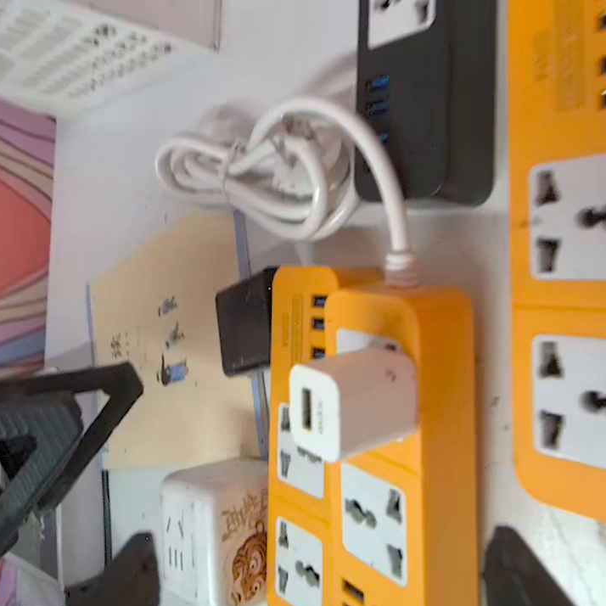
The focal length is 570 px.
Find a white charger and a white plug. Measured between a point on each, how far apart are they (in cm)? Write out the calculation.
White charger: at (216, 497), depth ~ 27.0 cm
White plug: at (351, 398), depth ~ 18.2 cm
Offset across the image ~ 9.0 cm
Depth offset = 27.0 - 18.2 = 8.8 cm
Distance = sqrt(offset across the image**2 + depth offset**2) = sqrt(9.0**2 + 8.8**2) = 12.6 cm
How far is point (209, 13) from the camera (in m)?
0.40
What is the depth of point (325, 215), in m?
0.28
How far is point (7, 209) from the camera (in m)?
0.68
